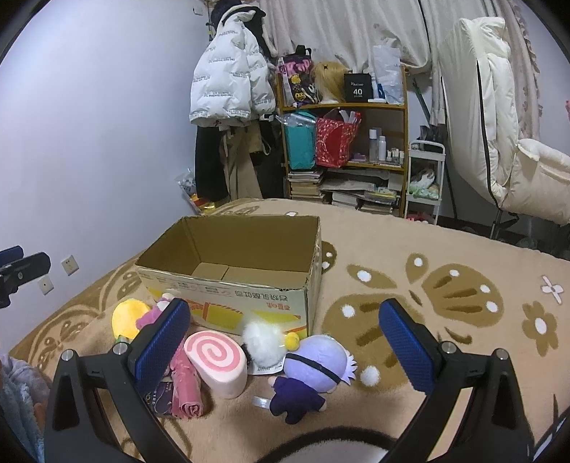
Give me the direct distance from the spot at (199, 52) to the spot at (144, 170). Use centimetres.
Roughly 95.6 cm
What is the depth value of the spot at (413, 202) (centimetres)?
Roughly 111.3 cm
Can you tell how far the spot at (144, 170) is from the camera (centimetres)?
Roughly 108.7 cm
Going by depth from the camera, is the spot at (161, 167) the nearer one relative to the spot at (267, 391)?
No
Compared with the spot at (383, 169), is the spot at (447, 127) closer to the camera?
Yes
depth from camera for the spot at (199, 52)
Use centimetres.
Roughly 113.6 cm
